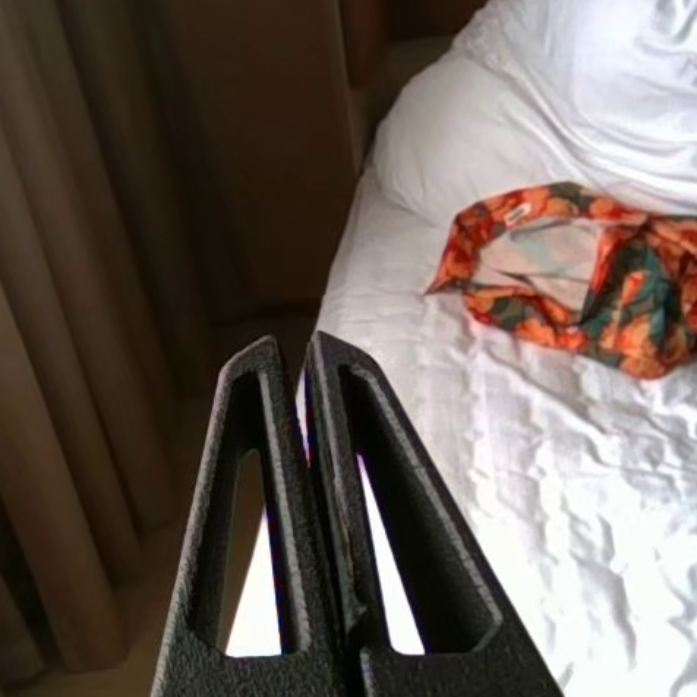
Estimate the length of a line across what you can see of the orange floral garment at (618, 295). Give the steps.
Physical size ≈ 18.9 cm
Edge pixels: (602, 360), (640, 211)
Size in the image = √((640 - 602)² + (360 - 211)²) = 154 px
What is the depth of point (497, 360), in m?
1.155
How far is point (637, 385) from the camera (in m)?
1.070
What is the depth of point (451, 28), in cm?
181.6
